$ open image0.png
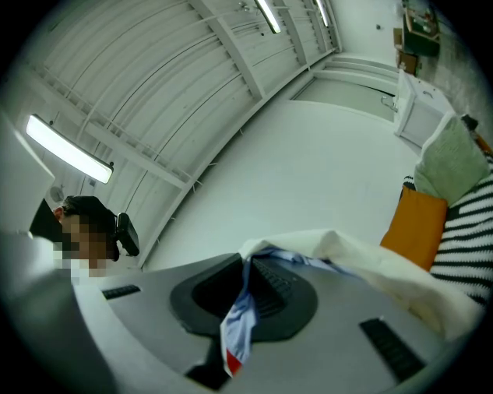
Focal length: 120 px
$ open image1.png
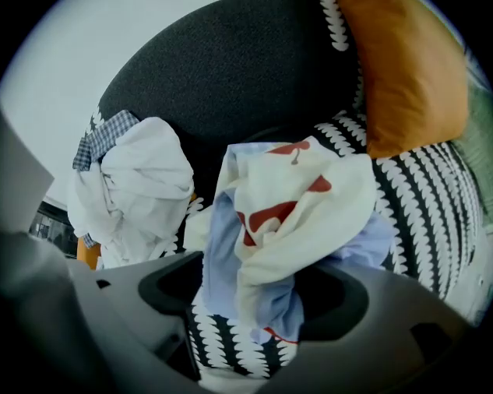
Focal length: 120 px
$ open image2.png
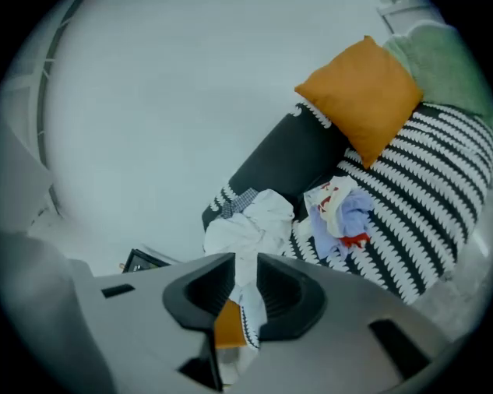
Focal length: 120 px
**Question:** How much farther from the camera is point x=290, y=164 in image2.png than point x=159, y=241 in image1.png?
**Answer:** 0.253 meters

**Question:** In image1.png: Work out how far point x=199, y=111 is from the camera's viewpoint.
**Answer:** 0.171 meters

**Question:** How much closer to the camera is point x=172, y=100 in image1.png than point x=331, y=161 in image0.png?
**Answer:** 0.670 meters

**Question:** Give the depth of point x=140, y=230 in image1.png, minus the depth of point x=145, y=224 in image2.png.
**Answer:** -0.518 meters

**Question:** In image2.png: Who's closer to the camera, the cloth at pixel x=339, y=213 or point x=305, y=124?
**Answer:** the cloth at pixel x=339, y=213

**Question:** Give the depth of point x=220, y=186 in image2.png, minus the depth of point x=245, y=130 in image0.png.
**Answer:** -0.911 meters

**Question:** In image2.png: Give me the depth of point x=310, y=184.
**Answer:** 0.471 meters

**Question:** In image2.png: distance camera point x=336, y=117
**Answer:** 0.278 meters

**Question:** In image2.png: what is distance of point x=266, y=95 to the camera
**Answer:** 0.343 meters

